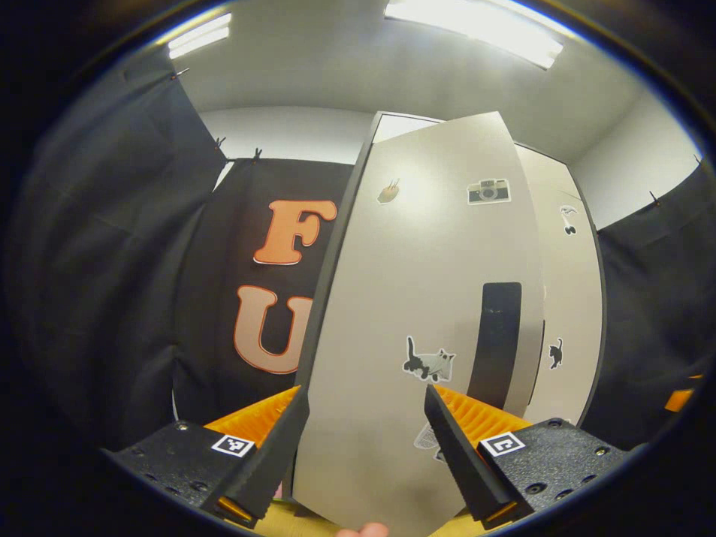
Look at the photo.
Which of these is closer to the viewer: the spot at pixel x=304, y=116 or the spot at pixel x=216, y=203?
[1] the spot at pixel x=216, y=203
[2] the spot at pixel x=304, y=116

[1] the spot at pixel x=216, y=203

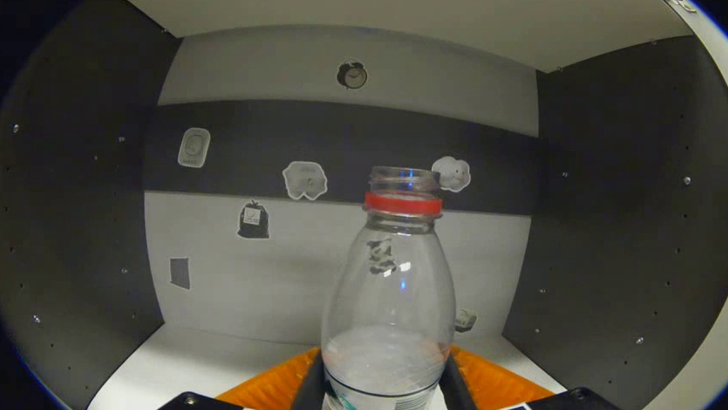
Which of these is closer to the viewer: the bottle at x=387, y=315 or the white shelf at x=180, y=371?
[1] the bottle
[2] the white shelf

[1] the bottle

